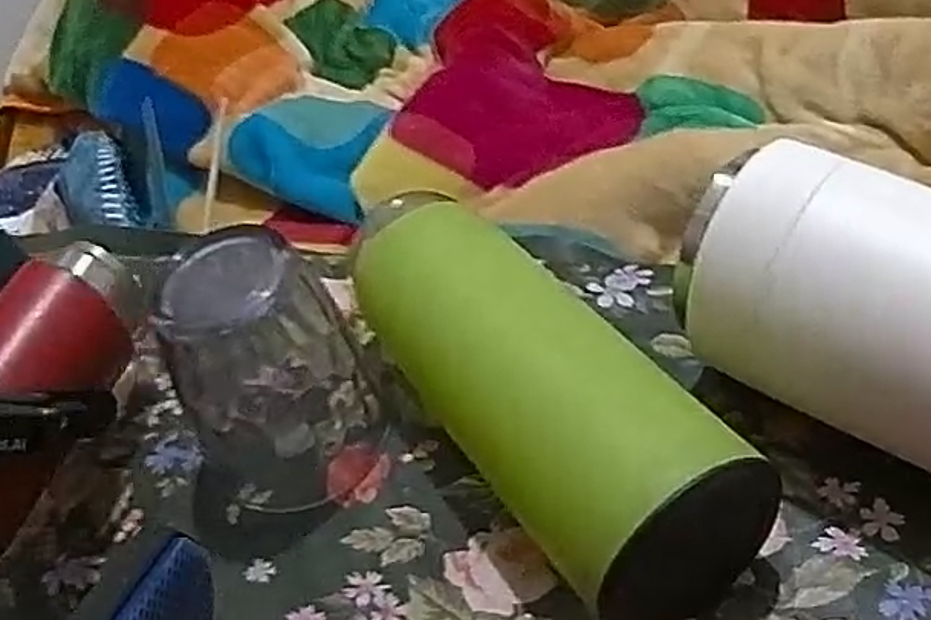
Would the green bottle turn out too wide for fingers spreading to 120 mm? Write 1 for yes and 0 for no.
0
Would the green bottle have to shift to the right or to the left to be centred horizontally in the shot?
left
